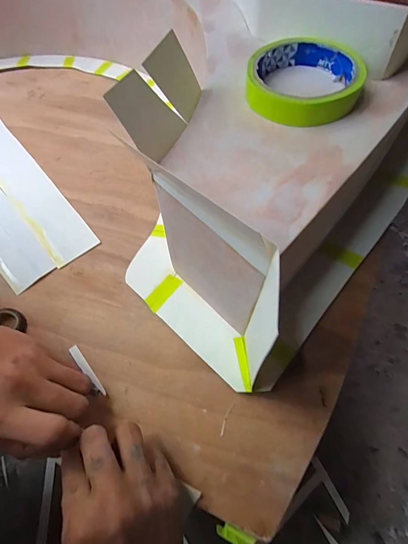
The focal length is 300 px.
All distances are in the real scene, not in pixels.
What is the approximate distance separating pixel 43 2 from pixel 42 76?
0.11 metres

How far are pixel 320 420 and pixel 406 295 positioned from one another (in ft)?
1.36

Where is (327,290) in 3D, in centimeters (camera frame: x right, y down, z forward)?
(12.2, 1.9, 29.5)

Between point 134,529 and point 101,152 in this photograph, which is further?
point 101,152

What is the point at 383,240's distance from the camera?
2.010ft

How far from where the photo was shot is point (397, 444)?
43.9 cm

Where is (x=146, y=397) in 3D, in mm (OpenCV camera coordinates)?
(-51, 113, 267)

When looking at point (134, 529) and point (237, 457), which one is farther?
point (237, 457)

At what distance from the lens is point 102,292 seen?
12.67 inches

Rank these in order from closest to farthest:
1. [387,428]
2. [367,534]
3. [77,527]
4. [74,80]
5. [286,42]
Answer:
[77,527], [286,42], [367,534], [387,428], [74,80]

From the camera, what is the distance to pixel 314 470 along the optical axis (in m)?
0.43

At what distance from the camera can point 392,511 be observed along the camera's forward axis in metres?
0.40

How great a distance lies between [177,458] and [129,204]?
0.28 metres

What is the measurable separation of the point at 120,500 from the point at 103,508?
0.01 metres

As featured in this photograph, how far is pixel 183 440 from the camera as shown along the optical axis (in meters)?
0.25

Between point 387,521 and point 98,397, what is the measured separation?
426mm

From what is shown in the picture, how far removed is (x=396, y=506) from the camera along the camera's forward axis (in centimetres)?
40.5

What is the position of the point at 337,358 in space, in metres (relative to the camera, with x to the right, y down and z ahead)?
(0.122, 0.080, 0.273)

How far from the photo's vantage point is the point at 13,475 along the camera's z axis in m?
0.45

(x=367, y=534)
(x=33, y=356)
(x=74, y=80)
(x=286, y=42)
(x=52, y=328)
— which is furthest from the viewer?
(x=74, y=80)

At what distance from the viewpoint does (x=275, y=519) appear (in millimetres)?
221

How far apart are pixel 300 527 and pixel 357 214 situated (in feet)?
1.36

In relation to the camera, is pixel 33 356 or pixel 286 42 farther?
pixel 286 42
